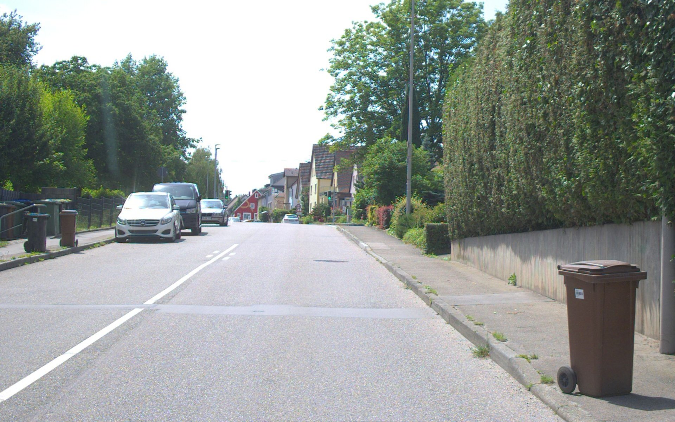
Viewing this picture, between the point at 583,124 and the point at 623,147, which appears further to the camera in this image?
the point at 583,124

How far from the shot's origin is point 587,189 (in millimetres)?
13095

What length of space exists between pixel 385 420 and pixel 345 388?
1.34 m

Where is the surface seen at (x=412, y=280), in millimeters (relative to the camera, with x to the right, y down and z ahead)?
(1360, 1297, 21282)

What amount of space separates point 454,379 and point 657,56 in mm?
3187

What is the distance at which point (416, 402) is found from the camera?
892 cm

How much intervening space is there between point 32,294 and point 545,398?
10423mm

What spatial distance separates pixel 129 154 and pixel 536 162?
60311mm

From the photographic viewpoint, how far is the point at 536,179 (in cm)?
1622

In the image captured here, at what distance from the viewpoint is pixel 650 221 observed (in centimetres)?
1175

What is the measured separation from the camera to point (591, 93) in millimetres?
11930

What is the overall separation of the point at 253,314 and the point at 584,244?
165 inches

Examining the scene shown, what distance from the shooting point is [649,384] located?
933 cm

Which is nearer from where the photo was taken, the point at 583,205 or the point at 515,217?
the point at 583,205

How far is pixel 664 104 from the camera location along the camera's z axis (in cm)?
979

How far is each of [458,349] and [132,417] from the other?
459cm

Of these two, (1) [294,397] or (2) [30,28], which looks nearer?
(1) [294,397]

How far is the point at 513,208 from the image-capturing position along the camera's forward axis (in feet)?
60.4

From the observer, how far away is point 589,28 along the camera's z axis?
38.2 ft

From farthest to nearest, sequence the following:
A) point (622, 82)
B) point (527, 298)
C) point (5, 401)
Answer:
point (527, 298)
point (622, 82)
point (5, 401)

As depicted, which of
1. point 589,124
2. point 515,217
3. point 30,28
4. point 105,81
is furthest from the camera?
point 105,81

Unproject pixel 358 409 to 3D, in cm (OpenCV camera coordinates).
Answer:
(16, 145, 863)

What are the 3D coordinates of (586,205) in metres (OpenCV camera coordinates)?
(2.79, -0.01, 13.39)
